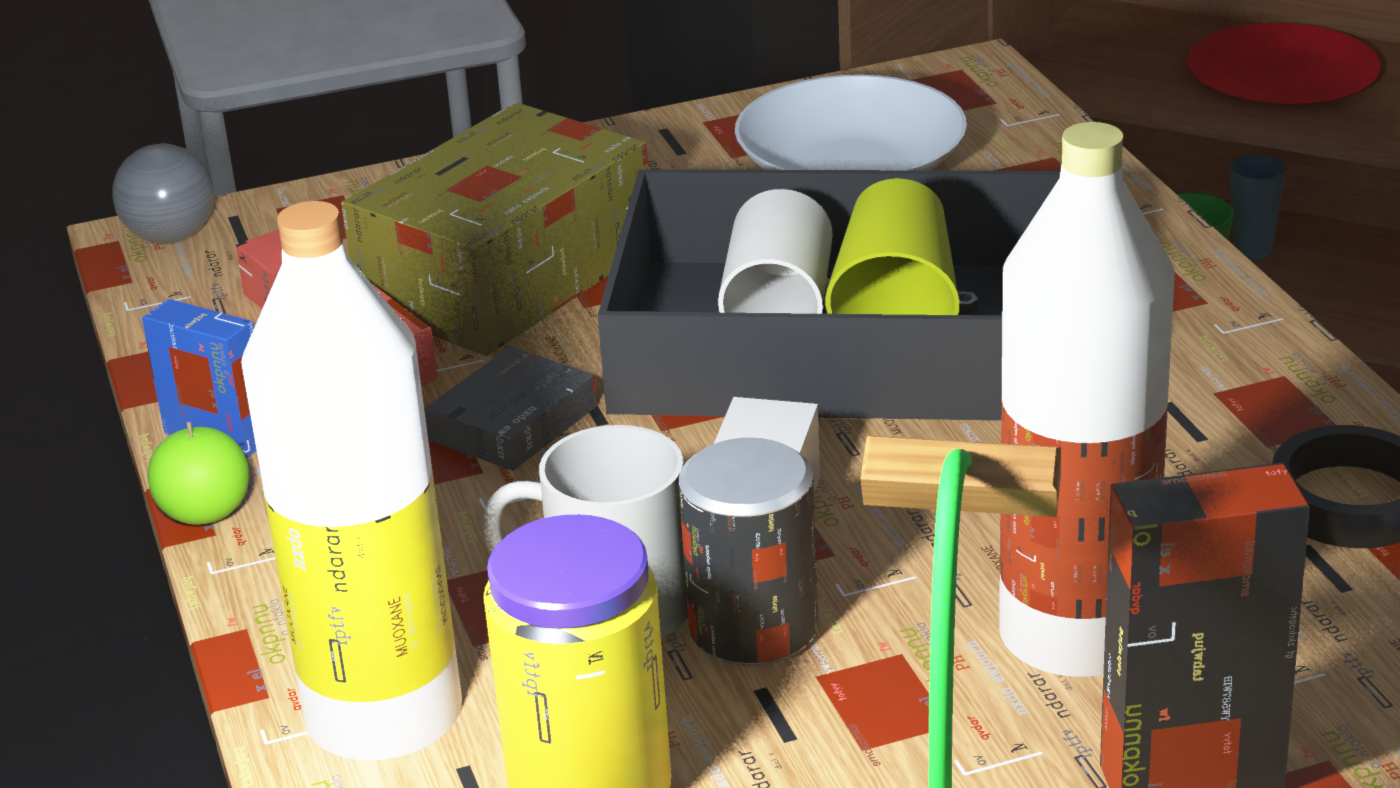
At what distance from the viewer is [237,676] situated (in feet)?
4.805

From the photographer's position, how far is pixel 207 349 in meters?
1.621

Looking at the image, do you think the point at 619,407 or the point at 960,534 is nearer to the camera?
the point at 960,534

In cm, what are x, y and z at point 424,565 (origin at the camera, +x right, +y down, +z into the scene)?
(-14.5, 9.0, 135.3)

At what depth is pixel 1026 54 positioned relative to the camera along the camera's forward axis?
9.989 feet

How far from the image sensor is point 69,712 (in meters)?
2.896

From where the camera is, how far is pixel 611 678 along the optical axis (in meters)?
1.276

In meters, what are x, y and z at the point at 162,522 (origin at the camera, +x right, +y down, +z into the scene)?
(-0.333, 0.080, 1.599)

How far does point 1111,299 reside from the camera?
1299 millimetres

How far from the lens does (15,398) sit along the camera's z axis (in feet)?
11.397

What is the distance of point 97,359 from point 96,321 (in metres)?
1.779

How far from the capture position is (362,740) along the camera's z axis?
138.9 centimetres

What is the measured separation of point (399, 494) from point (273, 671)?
20.3cm

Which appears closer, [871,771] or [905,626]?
[871,771]

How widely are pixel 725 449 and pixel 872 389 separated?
0.762ft

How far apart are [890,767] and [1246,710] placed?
19.1cm

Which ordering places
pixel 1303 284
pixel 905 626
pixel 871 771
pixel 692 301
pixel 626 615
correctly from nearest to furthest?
1. pixel 626 615
2. pixel 871 771
3. pixel 905 626
4. pixel 692 301
5. pixel 1303 284
